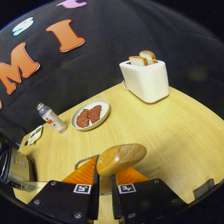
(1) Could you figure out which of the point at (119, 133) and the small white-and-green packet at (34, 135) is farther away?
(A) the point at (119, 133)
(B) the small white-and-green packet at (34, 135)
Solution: B
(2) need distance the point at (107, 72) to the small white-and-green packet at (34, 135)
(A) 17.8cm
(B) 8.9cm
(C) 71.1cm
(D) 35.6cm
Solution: C
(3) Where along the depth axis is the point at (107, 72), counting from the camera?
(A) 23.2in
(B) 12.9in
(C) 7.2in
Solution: A
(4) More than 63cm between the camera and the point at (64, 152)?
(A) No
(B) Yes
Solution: A
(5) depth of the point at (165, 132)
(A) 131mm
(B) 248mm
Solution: B
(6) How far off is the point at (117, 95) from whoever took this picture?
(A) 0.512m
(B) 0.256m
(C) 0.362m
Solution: A
